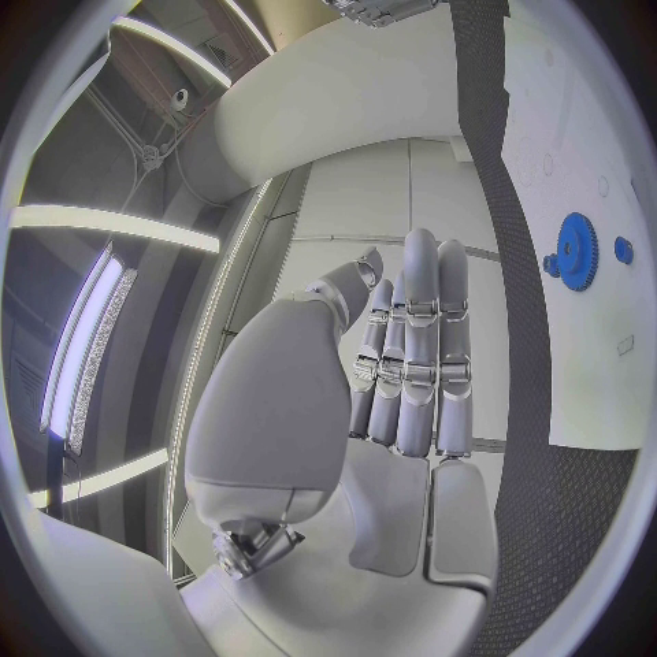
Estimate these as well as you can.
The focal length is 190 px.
How far away does the spot at (264, 203) sit from the point where this was shot? Tell me briefly. Close to 6.7 feet.
How far away does the spot at (455, 155) sit from the point where this was shot? Tell me briefly. Close to 3.2 feet.
How far away does the spot at (212, 221) sit from the point where this was shot? Tell me briefly. Close to 5.3 feet.
How far away does the spot at (464, 155) sit from the point where this was shot? Tell me briefly. Close to 3.0 feet.
